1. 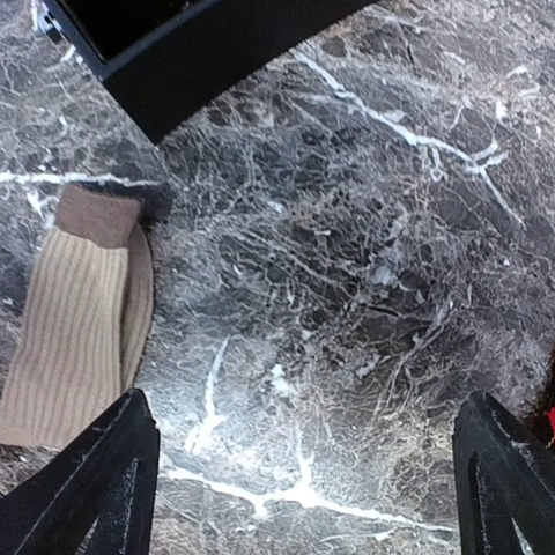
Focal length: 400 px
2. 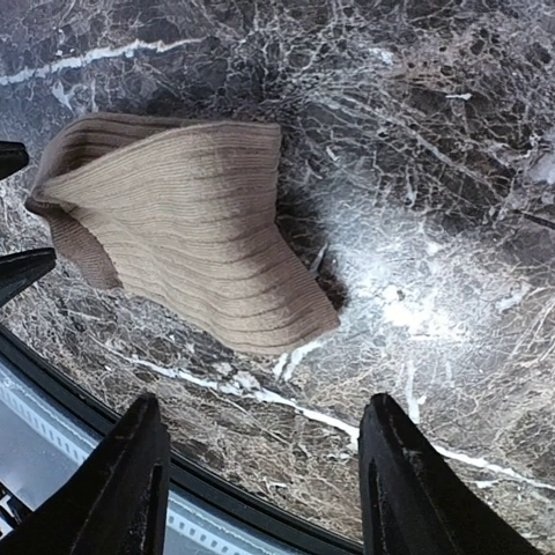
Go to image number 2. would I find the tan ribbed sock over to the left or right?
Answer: Left.
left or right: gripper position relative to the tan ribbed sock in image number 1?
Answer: Right.
